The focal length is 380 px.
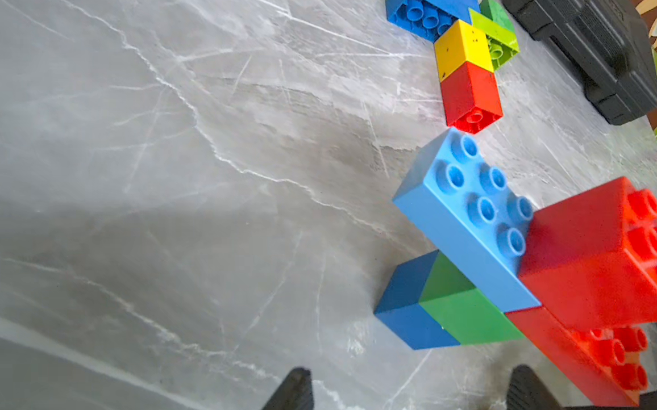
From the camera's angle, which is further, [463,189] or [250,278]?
[250,278]

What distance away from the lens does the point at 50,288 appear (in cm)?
15.9

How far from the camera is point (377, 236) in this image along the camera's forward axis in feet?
0.74

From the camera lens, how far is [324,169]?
222mm

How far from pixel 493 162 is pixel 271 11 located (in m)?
0.20

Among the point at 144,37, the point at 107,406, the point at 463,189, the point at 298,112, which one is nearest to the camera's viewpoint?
the point at 463,189

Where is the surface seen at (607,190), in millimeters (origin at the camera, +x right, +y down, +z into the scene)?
(94, -4, 113)

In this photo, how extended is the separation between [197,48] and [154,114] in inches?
1.69

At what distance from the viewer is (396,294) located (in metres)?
0.20

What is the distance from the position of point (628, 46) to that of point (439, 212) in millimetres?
457

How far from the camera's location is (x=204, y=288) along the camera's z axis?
0.18m

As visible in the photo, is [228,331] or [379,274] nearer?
[228,331]

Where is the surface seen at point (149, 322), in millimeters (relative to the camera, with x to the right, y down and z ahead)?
(-65, 41, 167)

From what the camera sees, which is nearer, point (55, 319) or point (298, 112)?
point (55, 319)

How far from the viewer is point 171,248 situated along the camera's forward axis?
178mm

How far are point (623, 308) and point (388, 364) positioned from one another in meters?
0.12

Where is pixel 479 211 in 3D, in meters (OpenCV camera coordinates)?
(0.051, 0.002, 0.123)

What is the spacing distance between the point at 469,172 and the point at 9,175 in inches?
6.49

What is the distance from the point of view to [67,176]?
171 mm

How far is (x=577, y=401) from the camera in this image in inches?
10.12

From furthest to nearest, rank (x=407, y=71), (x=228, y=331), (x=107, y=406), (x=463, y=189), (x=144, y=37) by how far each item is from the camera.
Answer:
(x=407, y=71), (x=144, y=37), (x=228, y=331), (x=107, y=406), (x=463, y=189)

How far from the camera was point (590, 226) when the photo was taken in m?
0.11

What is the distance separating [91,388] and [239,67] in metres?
0.15
